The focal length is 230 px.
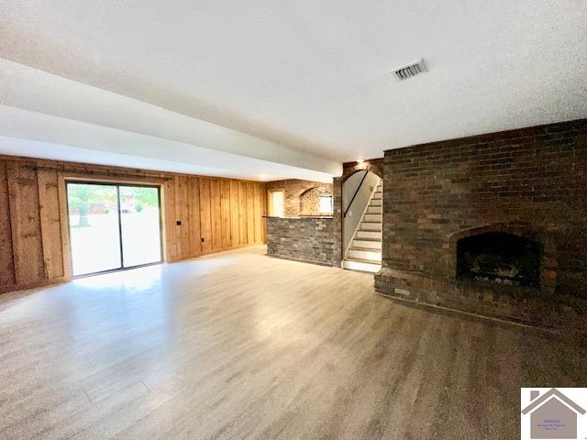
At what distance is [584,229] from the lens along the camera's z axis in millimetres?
2660

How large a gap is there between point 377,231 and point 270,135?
3710 millimetres

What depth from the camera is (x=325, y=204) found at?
28.6 ft

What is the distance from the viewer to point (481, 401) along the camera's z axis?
167 centimetres

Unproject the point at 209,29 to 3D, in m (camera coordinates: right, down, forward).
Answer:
(-0.48, -1.08, 1.29)

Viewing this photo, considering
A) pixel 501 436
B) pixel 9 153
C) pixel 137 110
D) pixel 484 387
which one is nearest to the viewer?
pixel 501 436

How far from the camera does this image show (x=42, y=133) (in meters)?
2.39

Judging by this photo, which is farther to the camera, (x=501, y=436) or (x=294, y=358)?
(x=294, y=358)

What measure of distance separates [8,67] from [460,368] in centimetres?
425

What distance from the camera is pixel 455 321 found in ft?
9.39

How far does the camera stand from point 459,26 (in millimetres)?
1273

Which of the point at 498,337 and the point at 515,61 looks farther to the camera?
the point at 498,337

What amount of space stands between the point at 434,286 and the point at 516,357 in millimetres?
1229

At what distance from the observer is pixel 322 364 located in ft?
6.86

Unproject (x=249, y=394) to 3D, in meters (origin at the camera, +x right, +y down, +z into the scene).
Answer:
(-0.34, 1.35, 1.75)

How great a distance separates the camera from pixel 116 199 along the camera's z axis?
538cm

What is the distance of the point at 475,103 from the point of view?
2211mm

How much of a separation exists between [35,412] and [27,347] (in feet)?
3.91

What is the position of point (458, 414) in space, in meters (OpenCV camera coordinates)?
(1.14, 1.35, 1.57)

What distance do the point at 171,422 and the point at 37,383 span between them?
4.44ft

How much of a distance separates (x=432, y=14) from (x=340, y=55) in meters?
0.53

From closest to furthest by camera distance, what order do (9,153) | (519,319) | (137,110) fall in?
(137,110)
(519,319)
(9,153)

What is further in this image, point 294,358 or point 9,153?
point 9,153
